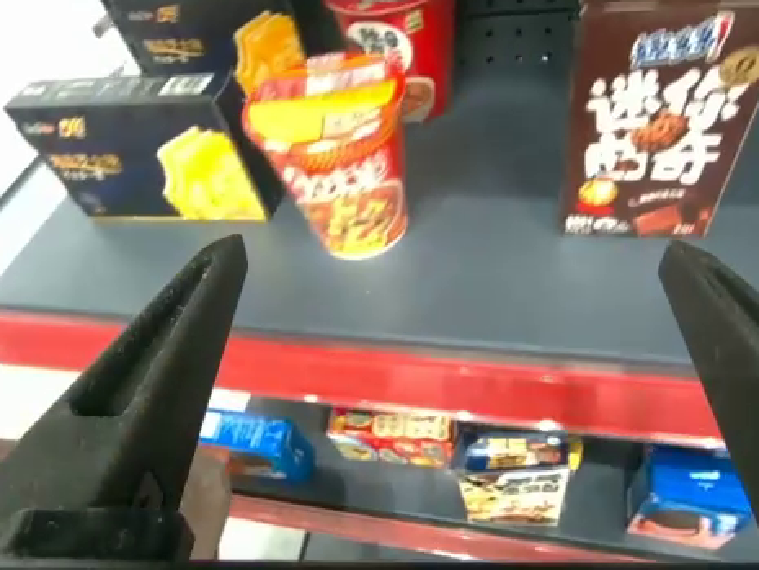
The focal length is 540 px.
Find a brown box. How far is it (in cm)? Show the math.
Location: (673, 106)
Edges: (572, 101), (754, 115)
Apparent size = sqrt((754 - 572)^2 + (115 - 101)^2) = 183 px
Real size ≈ 9.0 cm
Distance from the camera = focal length * real size / apparent size = 540 * 9.0 / 183 = 26.6 cm
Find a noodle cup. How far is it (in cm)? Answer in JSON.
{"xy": [346, 157], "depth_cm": 28.7}
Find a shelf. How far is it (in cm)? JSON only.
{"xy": [510, 296], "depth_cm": 32.9}
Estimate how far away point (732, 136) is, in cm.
27.8
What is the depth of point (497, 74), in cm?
48.0
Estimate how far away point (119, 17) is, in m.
0.471
